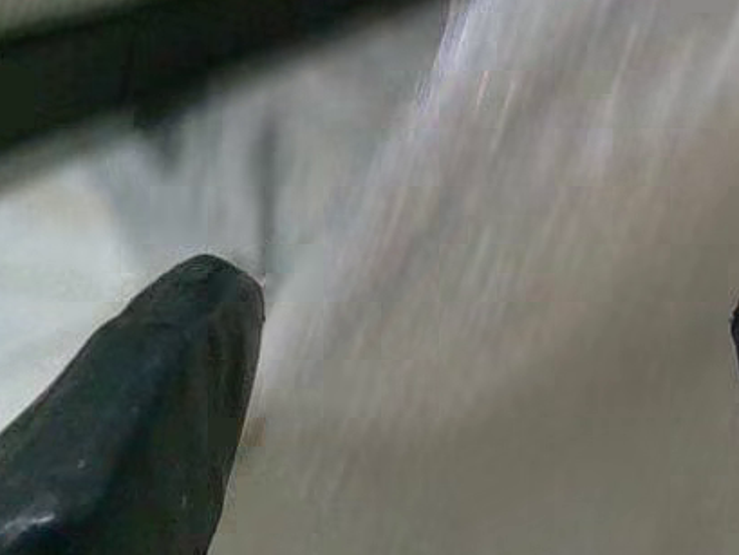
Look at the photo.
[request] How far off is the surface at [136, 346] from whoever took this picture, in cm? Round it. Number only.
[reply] 7
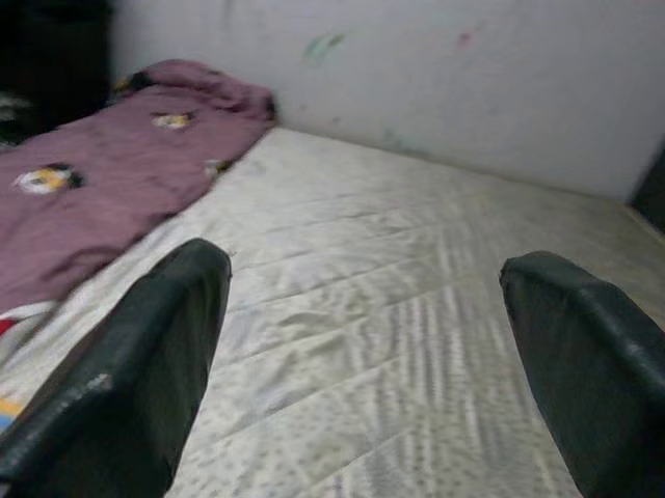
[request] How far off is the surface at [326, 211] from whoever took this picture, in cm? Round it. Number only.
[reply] 96
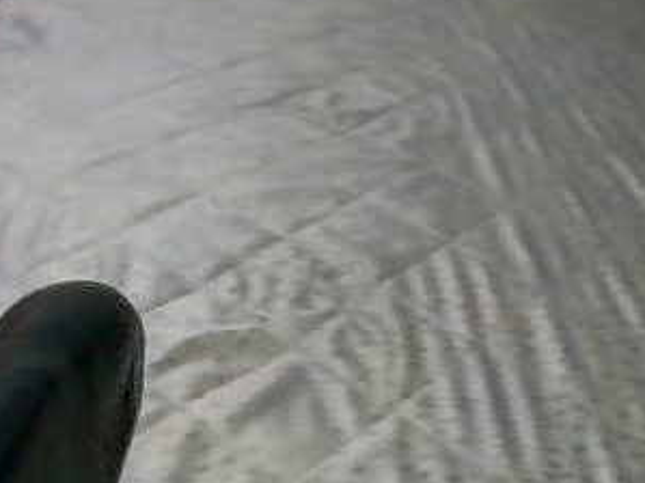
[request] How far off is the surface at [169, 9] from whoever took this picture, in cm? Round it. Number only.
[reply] 108
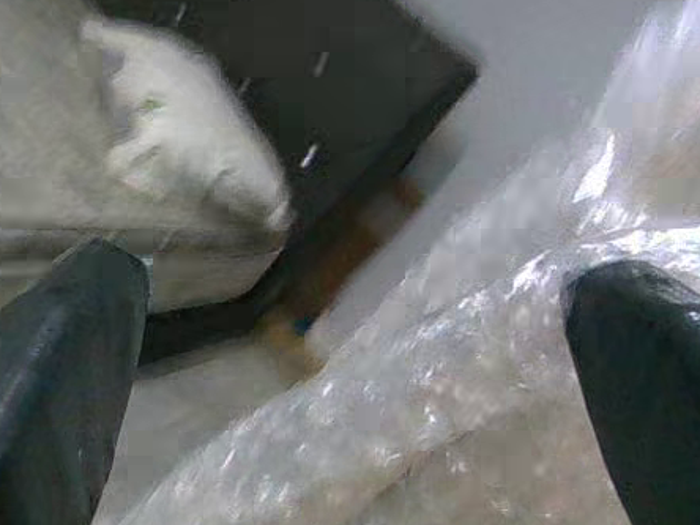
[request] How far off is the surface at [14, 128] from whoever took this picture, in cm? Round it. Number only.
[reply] 85
